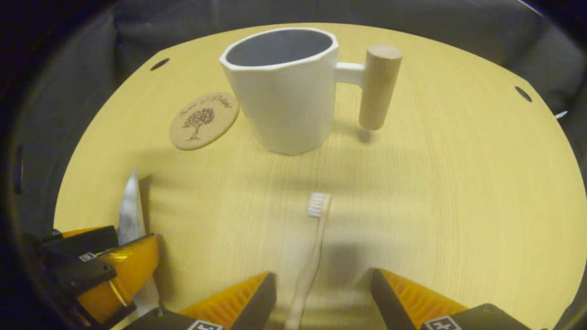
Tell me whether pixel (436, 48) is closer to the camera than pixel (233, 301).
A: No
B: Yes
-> A
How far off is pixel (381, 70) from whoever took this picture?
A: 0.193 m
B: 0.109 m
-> B
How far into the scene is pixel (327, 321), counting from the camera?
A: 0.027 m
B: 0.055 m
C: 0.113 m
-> C
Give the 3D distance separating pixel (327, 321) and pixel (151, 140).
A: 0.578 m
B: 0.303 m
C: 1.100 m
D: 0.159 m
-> B
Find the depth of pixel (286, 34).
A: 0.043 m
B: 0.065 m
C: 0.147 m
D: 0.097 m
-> C
